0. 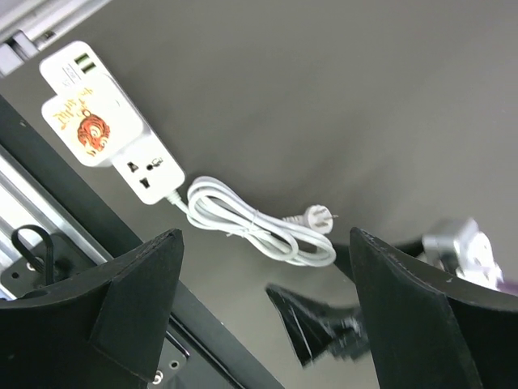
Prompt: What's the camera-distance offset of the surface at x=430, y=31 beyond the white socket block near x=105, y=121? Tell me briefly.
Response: That's about 15.3 cm.

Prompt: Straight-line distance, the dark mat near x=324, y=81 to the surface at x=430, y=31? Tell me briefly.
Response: I'd say 16.0 cm.

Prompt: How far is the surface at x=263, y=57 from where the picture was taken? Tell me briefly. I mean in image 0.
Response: I'd say 35.1 cm.

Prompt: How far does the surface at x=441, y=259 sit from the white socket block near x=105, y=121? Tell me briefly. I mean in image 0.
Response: Roughly 26.2 cm in a straight line.

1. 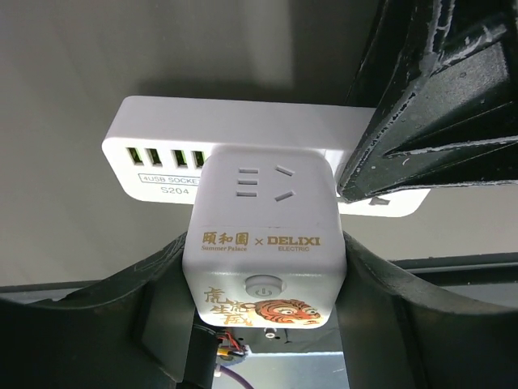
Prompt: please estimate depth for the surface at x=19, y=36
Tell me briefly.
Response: I'd estimate 15.9 cm.

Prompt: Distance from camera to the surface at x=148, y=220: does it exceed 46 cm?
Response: no

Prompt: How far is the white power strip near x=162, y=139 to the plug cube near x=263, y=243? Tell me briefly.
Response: Somewhere around 6.9 cm.

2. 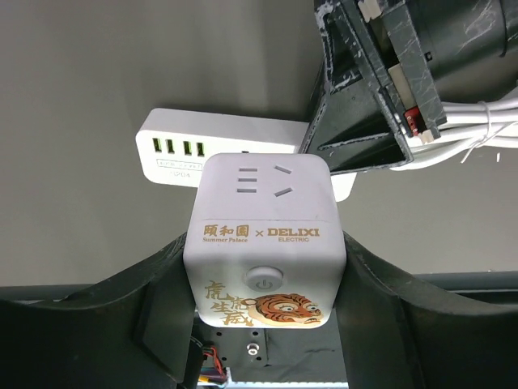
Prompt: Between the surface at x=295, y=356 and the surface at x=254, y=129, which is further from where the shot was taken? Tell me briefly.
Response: The surface at x=295, y=356 is the farther one.

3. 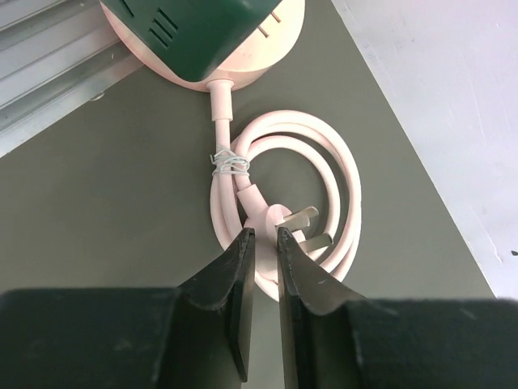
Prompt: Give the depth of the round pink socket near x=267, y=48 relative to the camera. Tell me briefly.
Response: Estimated at 15.4 cm.

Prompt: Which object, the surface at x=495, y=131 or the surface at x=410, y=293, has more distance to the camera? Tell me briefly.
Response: The surface at x=410, y=293 is the farther one.

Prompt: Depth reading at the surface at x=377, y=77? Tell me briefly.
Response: That's 24.3 cm.

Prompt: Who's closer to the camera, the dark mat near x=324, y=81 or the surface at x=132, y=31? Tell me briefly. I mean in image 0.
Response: The surface at x=132, y=31 is closer to the camera.

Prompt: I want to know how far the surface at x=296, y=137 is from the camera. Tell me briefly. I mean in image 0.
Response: 36.7 cm.

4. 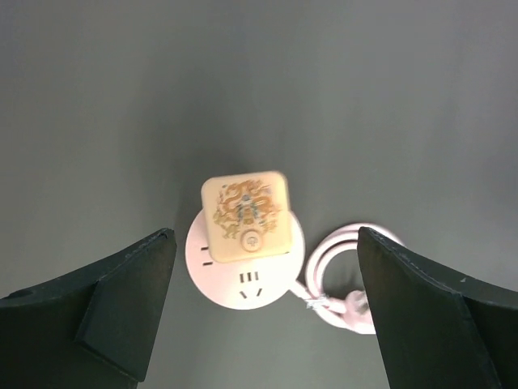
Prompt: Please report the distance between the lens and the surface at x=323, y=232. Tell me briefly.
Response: 30.6 cm.

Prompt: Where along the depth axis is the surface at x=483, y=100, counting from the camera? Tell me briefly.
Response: Its depth is about 33.2 cm.

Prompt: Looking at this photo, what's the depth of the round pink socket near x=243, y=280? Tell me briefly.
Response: The camera is 26.5 cm from the round pink socket near x=243, y=280.

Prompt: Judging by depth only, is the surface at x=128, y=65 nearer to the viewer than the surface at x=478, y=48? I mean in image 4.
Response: yes

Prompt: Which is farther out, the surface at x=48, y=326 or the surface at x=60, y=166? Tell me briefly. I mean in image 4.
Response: I think the surface at x=60, y=166.

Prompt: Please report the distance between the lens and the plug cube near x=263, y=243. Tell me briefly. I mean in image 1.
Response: 11.2 cm.

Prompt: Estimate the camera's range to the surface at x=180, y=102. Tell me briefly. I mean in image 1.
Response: I'd say 15.4 cm.

